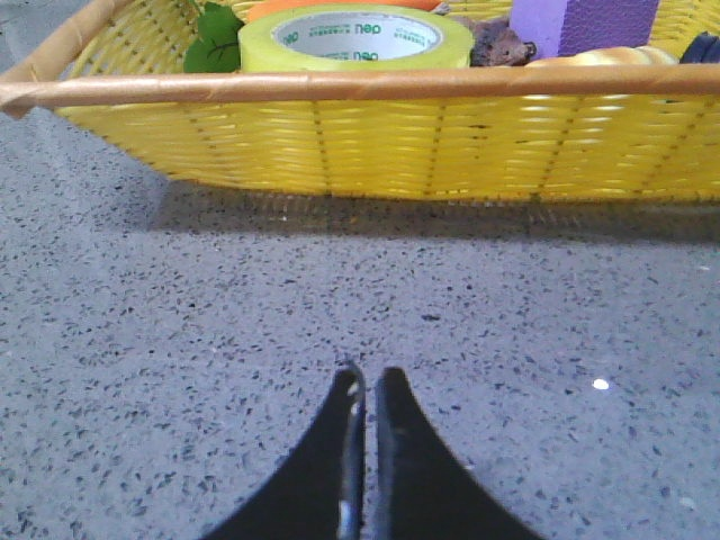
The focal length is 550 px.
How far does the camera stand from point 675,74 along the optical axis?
0.567ft

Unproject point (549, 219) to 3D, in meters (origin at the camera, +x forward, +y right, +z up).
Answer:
(0.238, 0.080, 0.017)

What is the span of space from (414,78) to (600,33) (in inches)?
7.41

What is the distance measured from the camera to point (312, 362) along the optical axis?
0.18 meters

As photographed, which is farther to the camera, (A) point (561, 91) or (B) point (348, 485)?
(A) point (561, 91)

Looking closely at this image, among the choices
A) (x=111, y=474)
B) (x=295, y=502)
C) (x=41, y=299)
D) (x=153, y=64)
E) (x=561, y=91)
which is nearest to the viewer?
(x=295, y=502)

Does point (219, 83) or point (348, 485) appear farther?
point (219, 83)

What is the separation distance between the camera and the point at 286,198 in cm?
25.5

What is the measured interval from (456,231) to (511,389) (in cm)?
8.3

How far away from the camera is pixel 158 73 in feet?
0.96

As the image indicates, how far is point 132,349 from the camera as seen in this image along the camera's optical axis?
18.1cm

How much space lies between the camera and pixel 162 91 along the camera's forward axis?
0.19 meters

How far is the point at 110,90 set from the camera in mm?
189

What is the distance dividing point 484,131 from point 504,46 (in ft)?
0.50

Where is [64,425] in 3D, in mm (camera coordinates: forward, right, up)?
(159, -86, -48)

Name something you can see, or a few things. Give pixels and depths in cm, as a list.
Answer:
- yellow basket (372, 134): 20.4 cm
- tape (358, 36): 30.4 cm
- purple block (586, 19): 30.4 cm

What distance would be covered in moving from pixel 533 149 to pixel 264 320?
11.7cm

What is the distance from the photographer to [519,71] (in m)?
0.18
